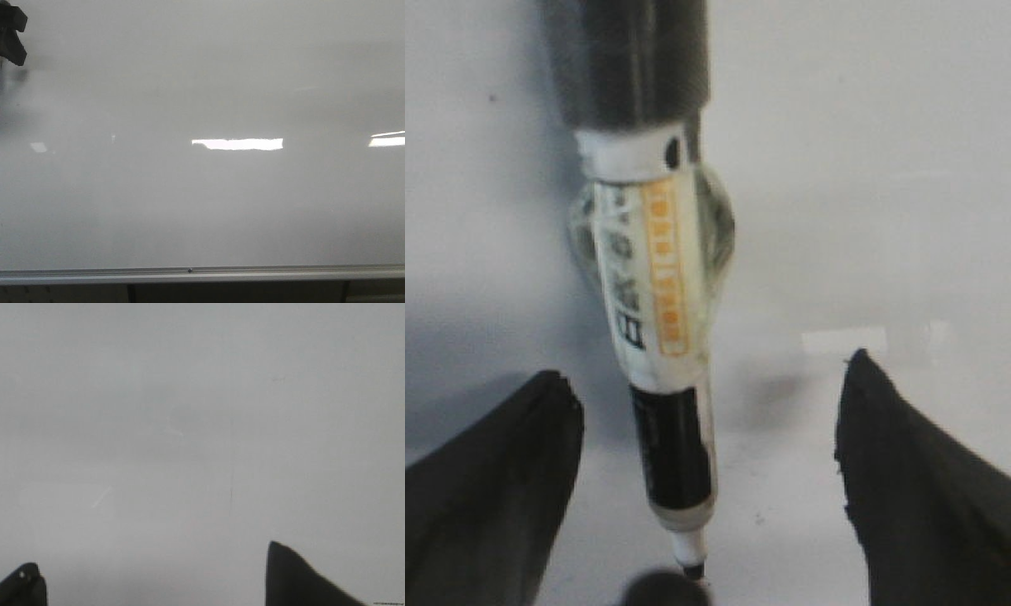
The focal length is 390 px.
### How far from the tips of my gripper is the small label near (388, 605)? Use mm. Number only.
355

